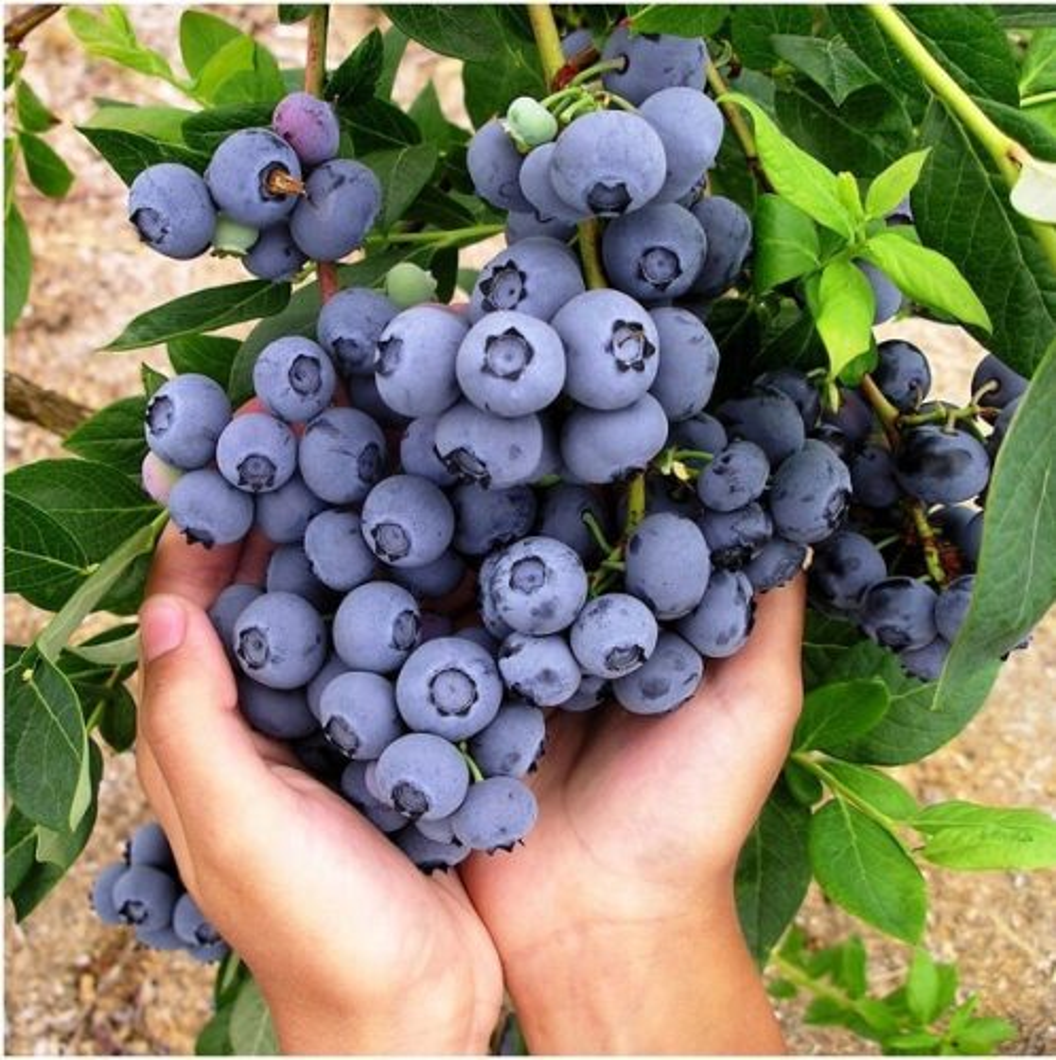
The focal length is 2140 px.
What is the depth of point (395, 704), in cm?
39.1
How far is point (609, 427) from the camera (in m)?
0.36
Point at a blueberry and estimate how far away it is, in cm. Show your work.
Location: (607, 164)
Edges: (552, 174), (662, 153)
Span in the image = sqrt((662 - 552)^2 + (174 - 153)^2) = 112 px
Real span ≈ 1.8 cm
Distance from the camera = focal length * real span / span in the image = 2140 * 1.8 / 112 = 34.4 cm
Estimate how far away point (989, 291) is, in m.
0.37
